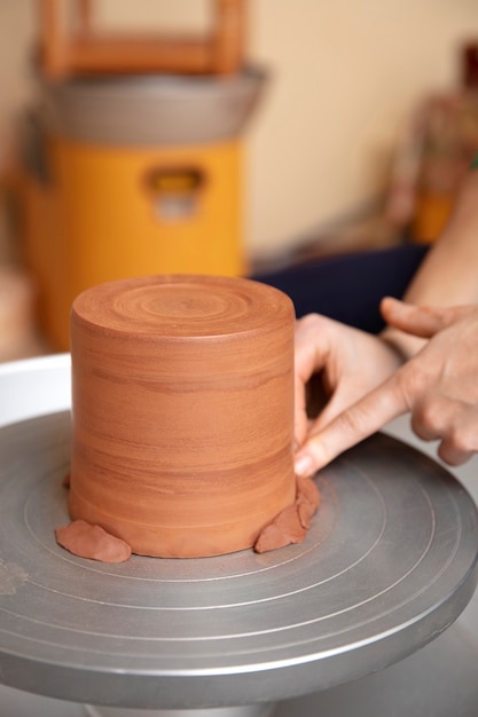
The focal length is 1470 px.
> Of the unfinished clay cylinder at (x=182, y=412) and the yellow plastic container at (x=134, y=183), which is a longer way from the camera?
It's the yellow plastic container.
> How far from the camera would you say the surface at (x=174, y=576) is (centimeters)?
Its depth is about 88.9 cm.
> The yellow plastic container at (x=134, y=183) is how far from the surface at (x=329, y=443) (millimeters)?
About 1124 mm apart.
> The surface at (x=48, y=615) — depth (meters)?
Estimated at 0.854 m.
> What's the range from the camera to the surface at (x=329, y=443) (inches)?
38.8 in from the camera.
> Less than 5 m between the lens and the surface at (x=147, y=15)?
yes
